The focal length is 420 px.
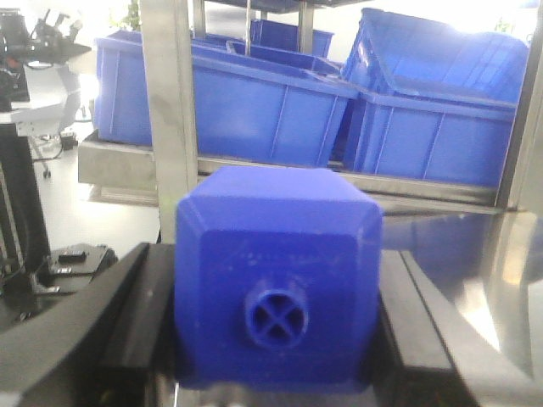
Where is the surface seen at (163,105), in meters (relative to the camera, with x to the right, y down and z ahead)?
(-0.144, -0.119, 0.621)

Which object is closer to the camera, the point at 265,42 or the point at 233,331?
the point at 233,331

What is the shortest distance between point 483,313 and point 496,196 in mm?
373

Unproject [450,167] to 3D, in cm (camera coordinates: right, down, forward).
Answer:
(36.4, -3.6, 80.9)

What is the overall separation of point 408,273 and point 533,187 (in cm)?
79.4

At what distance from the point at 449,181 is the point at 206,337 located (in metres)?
0.824

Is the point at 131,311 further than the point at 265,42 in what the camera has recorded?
No

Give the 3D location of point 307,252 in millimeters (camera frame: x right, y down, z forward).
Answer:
(9, 13, 80)

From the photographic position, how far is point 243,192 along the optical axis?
91 millimetres

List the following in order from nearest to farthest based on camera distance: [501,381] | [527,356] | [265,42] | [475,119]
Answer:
1. [501,381]
2. [527,356]
3. [475,119]
4. [265,42]

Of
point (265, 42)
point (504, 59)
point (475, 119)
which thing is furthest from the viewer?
point (265, 42)

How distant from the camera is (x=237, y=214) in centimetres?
8.2

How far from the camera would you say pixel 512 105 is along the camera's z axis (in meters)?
0.757

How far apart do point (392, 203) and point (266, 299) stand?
2.380ft

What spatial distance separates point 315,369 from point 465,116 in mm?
792

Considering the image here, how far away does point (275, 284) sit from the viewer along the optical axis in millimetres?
79

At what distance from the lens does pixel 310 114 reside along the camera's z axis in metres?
0.796

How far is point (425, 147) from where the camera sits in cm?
79.0

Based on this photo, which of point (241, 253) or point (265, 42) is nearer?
point (241, 253)

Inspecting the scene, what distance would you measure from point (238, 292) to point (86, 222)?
7.992ft

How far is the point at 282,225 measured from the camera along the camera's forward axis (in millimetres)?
80

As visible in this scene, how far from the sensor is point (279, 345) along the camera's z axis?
0.082m

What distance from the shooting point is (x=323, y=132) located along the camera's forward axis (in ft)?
2.676
